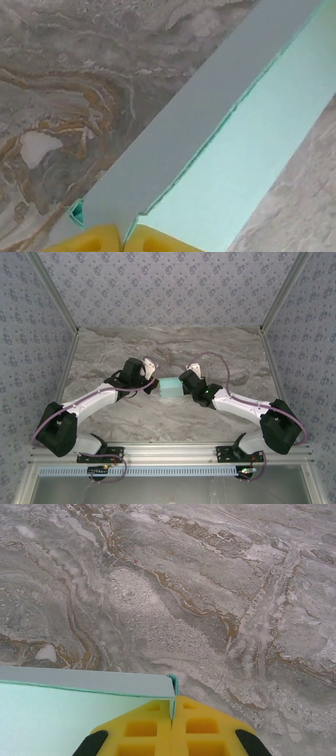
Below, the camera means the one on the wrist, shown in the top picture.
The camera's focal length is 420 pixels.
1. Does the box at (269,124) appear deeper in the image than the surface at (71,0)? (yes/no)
No
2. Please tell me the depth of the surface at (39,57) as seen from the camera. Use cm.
The surface at (39,57) sits about 23.0 centimetres away.
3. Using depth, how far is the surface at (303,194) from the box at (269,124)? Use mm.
Best guess: 133 millimetres.
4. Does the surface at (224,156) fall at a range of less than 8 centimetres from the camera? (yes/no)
No
